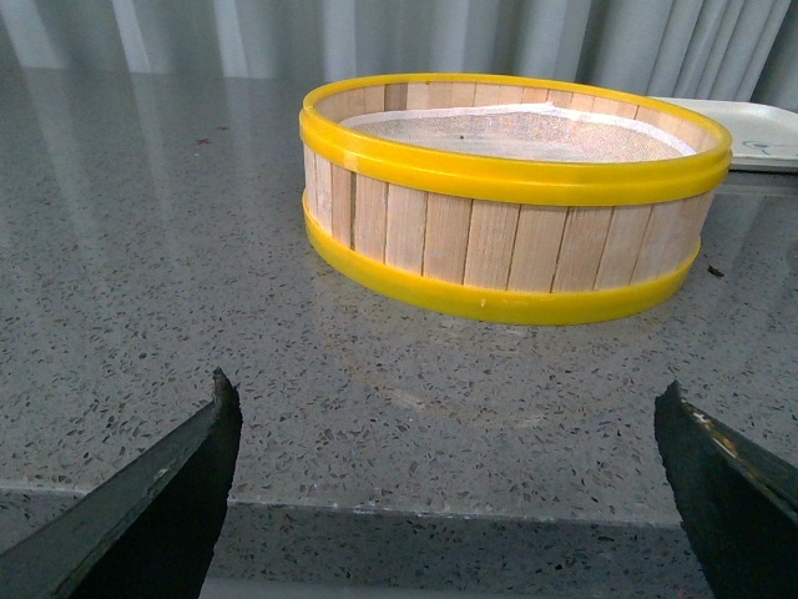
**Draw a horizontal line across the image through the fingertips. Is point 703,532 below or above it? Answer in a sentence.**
In the image, point 703,532 is below the fingertips.

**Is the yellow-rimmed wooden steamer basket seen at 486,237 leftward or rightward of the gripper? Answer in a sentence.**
In this image, the yellow-rimmed wooden steamer basket seen at 486,237 sits on the gripper's right.

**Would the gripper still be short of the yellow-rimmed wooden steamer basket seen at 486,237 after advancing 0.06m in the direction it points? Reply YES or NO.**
YES

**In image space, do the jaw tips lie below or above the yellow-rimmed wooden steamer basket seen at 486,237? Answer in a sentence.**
In the camera image, the jaw tips are below the yellow-rimmed wooden steamer basket seen at 486,237.

